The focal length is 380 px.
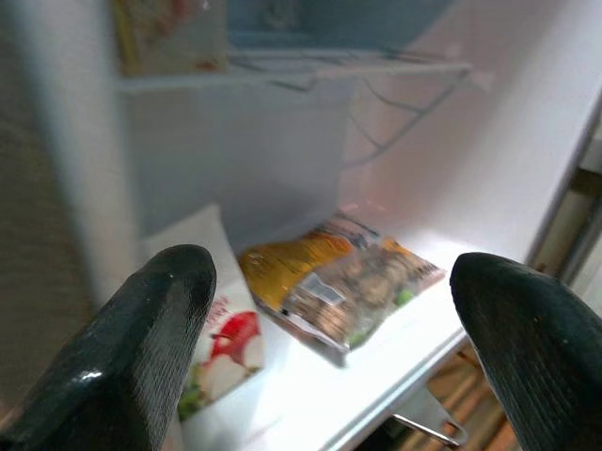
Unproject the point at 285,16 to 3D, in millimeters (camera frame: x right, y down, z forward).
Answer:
(-19, -233, 414)

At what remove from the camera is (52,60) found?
6.6 centimetres

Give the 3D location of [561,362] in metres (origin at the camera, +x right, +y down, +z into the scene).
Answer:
(0.042, 0.022, 0.060)

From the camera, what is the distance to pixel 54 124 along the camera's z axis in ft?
0.229

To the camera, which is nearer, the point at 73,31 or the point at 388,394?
the point at 73,31

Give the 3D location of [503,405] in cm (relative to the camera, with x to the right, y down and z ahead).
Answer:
(4.3, 3.8, 8.0)

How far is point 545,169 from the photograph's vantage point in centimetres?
33.3

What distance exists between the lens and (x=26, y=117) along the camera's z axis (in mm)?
67

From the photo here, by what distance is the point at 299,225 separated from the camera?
0.424 metres

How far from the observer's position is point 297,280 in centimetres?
30.7

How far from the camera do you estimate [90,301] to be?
0.298ft

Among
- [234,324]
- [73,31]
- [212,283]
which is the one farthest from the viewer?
[234,324]

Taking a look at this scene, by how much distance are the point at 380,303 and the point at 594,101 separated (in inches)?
9.28

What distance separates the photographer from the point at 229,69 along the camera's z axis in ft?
0.715

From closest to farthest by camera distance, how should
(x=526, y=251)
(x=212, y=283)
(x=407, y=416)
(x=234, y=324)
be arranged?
(x=212, y=283) → (x=234, y=324) → (x=407, y=416) → (x=526, y=251)

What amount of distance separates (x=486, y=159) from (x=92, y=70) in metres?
0.373

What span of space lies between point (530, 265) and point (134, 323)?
39.9cm

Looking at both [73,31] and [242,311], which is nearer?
[73,31]

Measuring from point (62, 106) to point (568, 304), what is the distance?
98mm

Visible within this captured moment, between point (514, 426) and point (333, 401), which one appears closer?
point (514, 426)

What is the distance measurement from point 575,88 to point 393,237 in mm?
209

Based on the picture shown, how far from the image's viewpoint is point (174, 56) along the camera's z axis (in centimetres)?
19.1

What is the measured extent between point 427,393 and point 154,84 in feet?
0.960
